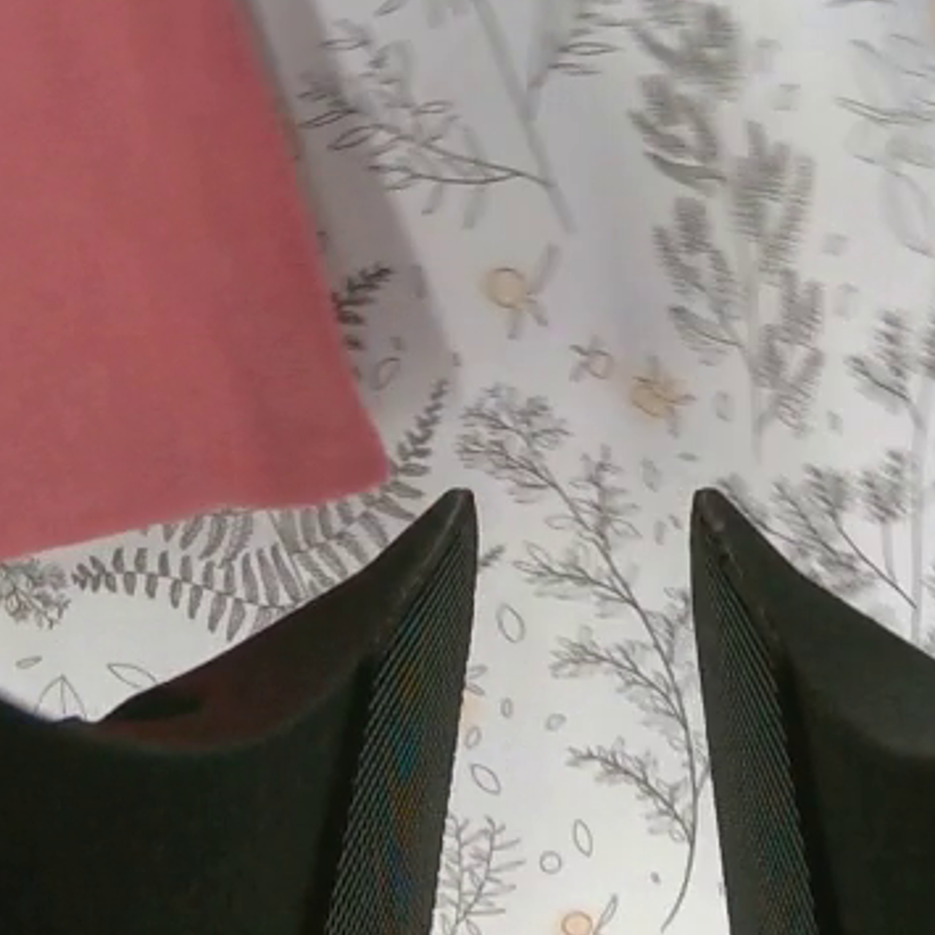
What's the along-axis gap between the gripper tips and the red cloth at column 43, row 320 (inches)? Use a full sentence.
The forward distance from the fingertips along the tool axis to the red cloth is 2.2 inches.
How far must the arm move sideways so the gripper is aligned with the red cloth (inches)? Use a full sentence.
The lateral shift required before the jaws line up with the red cloth is 4.2 inches to the left.
